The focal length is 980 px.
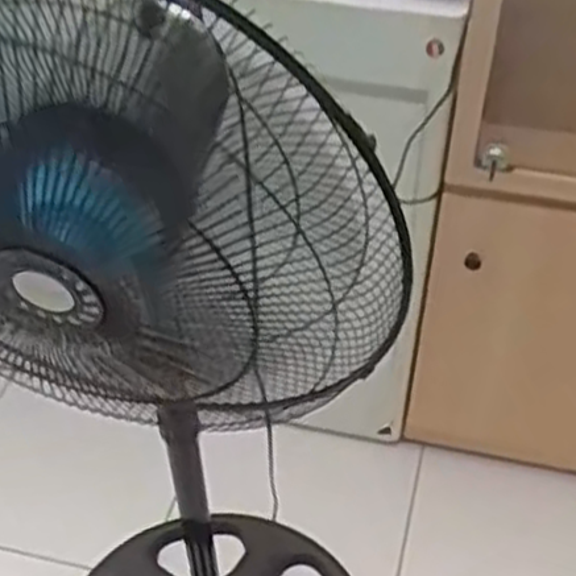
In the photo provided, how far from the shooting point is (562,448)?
1741mm

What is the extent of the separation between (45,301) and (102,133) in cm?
12.7

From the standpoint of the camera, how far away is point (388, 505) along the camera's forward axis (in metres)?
1.860

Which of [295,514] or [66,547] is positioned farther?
[295,514]

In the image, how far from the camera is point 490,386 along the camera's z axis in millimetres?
1702

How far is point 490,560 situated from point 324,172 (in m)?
1.160

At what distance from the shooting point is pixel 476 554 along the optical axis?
1.859 metres

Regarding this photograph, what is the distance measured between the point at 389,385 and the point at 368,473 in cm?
20.4

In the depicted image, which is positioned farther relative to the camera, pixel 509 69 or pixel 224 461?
pixel 224 461

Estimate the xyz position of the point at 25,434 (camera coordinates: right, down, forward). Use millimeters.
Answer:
(-457, 254, 1680)

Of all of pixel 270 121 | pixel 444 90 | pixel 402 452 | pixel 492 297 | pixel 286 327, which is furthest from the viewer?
pixel 402 452

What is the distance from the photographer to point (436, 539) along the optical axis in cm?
186.2

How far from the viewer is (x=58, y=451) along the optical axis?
65.63 inches

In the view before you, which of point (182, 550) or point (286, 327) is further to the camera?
point (182, 550)

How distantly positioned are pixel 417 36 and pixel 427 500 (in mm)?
907

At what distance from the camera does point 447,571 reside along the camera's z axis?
6.199 ft

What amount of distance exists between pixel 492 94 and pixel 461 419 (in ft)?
2.036

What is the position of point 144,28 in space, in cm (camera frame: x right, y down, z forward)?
(-10.0, -17.8, 70.0)

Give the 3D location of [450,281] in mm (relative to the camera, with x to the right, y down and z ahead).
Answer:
(252, -9, 1549)

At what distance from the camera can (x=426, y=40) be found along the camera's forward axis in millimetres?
1309

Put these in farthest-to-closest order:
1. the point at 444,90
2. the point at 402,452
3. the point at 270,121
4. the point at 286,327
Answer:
1. the point at 402,452
2. the point at 444,90
3. the point at 270,121
4. the point at 286,327

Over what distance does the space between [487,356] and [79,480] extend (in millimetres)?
729

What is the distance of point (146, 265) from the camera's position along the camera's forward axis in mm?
777
